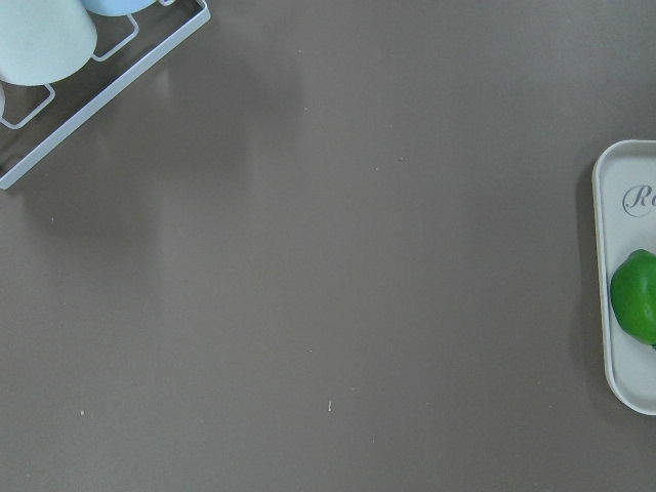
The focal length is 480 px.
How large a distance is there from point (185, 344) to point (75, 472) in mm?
120

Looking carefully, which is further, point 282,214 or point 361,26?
point 361,26

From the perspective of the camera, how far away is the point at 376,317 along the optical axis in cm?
37.5

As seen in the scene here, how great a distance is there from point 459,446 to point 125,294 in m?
0.282

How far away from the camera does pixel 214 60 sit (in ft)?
1.311

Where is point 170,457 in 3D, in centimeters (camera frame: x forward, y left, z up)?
(35.5, 11.8, -15.6)

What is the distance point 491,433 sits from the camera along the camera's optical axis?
1.202 ft

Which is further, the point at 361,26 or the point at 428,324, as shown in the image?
the point at 361,26

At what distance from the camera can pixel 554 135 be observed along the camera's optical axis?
1.320ft

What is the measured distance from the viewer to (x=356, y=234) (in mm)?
384

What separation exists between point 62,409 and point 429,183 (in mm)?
334

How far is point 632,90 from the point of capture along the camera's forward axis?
1.349ft

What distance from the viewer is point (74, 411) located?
0.357 m

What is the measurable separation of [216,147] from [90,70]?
0.401 ft

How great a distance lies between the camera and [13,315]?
36.5 cm

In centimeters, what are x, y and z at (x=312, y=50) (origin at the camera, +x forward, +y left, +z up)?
(40.4, 1.4, 16.8)

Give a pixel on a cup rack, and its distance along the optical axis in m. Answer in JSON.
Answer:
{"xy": [106, 97], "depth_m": 0.388}

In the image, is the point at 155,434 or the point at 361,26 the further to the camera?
the point at 361,26
